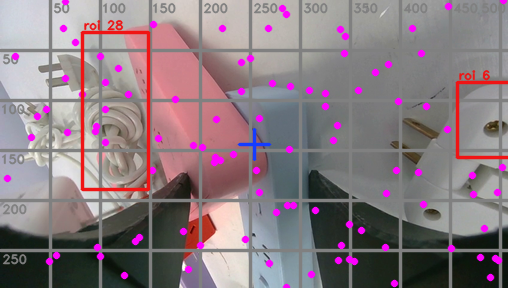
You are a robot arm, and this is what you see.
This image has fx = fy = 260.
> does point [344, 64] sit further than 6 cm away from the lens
Yes.
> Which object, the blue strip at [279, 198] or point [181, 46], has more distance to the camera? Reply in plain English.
Looking at the blue strip at [279, 198] and point [181, 46], the one further back is point [181, 46].
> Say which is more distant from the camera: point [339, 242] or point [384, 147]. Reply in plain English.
Between point [339, 242] and point [384, 147], the greater distance from the camera belongs to point [384, 147].
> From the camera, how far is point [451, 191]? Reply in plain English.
Looking through the camera, point [451, 191] is about 10 cm away.
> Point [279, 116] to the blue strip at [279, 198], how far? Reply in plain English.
Between point [279, 116] and the blue strip at [279, 198], the distance is 4 cm.
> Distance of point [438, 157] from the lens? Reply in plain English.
Seen from the camera, point [438, 157] lies at a depth of 10 cm.
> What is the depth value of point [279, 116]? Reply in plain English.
Measured from the camera, point [279, 116] is 12 cm away.
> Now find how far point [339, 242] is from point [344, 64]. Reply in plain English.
Taking depth into account, point [344, 64] and point [339, 242] are 8 cm apart.
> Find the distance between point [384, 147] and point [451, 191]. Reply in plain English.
The real-world distance between point [384, 147] and point [451, 191] is approximately 3 cm.
